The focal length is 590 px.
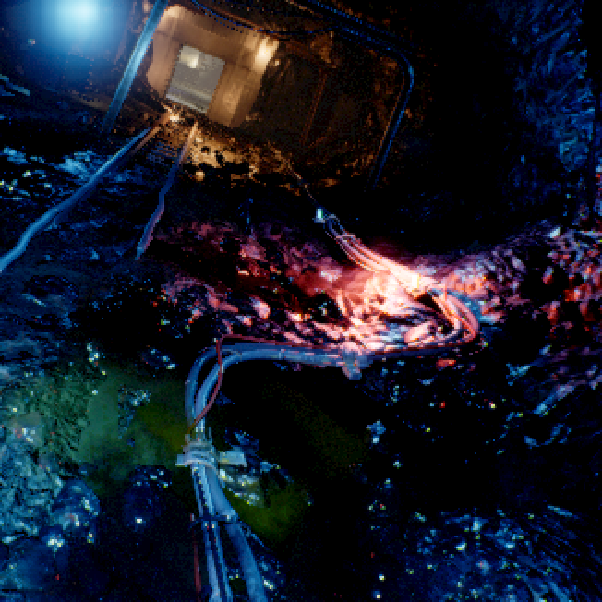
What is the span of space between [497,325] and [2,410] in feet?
14.4

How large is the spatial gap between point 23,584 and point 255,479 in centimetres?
142

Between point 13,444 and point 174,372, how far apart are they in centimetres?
144

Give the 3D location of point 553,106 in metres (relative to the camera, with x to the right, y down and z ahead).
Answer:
(2.98, -2.40, 7.57)

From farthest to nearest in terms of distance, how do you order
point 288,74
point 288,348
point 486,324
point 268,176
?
1. point 288,74
2. point 268,176
3. point 486,324
4. point 288,348

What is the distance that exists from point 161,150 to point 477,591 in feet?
34.1

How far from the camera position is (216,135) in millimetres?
17954

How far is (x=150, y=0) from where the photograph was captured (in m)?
18.5

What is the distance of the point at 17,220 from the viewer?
4.90 meters

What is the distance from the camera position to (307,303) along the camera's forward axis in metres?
6.35

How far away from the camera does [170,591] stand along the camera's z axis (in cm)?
241

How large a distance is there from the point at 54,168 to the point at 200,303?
3161 millimetres

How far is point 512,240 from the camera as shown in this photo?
7538mm

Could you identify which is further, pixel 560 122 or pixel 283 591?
pixel 560 122

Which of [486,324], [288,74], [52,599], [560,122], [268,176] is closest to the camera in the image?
[52,599]

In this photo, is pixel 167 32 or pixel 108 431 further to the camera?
pixel 167 32

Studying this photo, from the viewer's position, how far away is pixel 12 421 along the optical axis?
106 inches

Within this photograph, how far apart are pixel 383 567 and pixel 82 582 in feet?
4.89

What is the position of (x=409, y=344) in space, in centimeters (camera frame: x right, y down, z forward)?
(83, 33, 508)

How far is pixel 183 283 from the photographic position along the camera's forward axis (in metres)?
5.35

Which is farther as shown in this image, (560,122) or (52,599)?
(560,122)

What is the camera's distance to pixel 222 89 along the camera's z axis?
894 inches

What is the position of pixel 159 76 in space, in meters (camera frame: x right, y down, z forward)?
(-5.64, -8.88, 22.10)
